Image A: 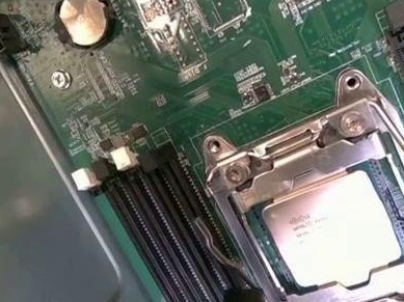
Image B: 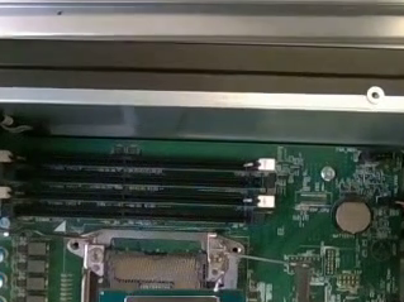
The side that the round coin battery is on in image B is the right.
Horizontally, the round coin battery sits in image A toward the left.
